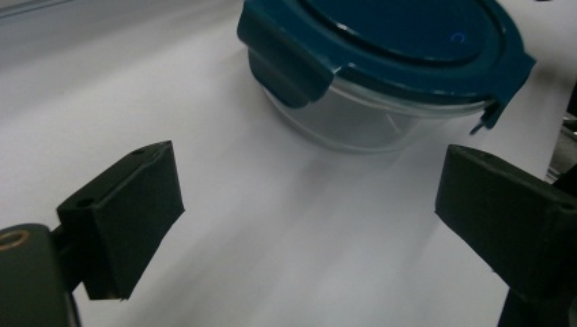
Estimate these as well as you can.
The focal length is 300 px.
<question>Locate the container with one point. (Use 'skip' if it's out of view.)</question>
<answer>(380, 75)</answer>
<question>Is the spot at pixel (374, 296) nearer to the point the photo was taken from than the spot at pixel (129, 83)? True or false?</question>
<answer>True</answer>
<question>Range to the spot at pixel (38, 207)? Round it. Say it as you would aloud.</question>
<answer>Twelve centimetres</answer>
